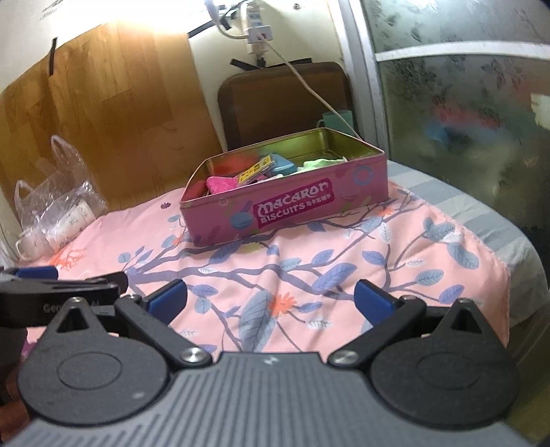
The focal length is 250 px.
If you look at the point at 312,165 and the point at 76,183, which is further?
the point at 76,183

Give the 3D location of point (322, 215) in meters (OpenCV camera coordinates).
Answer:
(0.075, -0.007, 0.355)

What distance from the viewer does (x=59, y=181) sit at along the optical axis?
0.565 meters

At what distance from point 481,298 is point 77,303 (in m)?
0.303

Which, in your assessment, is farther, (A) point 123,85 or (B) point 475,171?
(A) point 123,85

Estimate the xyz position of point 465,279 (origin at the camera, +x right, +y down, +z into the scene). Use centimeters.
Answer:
(19.9, 6.0, 19.8)

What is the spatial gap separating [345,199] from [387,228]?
0.273 ft

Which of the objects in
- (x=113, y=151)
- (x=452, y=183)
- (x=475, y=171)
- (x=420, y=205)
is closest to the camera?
(x=420, y=205)

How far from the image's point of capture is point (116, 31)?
1.466 ft

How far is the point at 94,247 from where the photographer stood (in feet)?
1.518

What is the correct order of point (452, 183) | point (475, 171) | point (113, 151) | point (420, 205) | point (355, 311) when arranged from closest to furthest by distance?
point (355, 311)
point (420, 205)
point (475, 171)
point (452, 183)
point (113, 151)

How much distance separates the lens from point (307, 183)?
1.087 ft

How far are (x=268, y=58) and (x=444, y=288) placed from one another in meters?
0.652

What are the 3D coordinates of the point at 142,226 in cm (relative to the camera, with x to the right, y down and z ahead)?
(-26.6, 1.3, 49.9)

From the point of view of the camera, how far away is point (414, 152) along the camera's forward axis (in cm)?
58.8

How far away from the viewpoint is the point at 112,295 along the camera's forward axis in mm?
128

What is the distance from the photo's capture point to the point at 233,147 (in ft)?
2.171

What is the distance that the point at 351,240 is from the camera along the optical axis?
28.6cm

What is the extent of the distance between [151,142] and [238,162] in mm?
243

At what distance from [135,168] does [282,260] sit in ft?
1.755

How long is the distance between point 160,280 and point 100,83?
1.840 ft

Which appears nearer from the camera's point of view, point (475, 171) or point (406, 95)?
point (475, 171)

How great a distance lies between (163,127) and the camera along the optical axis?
0.591 meters
